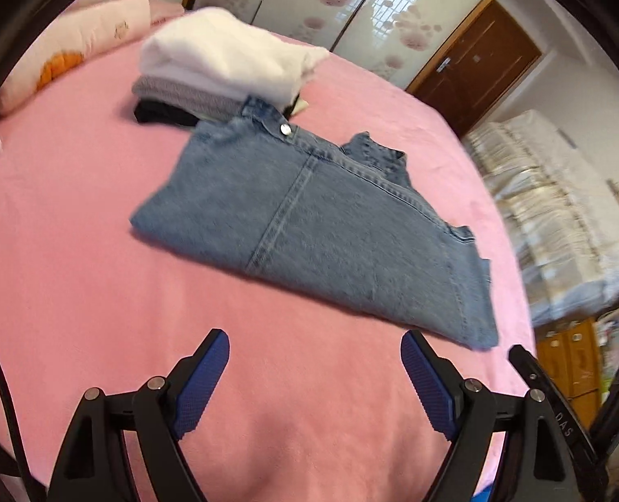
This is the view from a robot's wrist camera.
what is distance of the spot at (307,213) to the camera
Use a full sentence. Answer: The spot at (307,213) appears at a camera distance of 299 millimetres.
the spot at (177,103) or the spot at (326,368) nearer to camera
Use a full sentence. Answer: Checking the spot at (177,103) against the spot at (326,368), the one with less depth is the spot at (326,368).
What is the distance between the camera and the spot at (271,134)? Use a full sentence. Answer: Looking through the camera, the spot at (271,134) is about 337 millimetres away.
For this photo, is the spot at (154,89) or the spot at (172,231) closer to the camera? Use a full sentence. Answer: The nearer to the camera, of the spot at (154,89) and the spot at (172,231), is the spot at (172,231).
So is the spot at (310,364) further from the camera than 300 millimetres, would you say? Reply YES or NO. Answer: NO
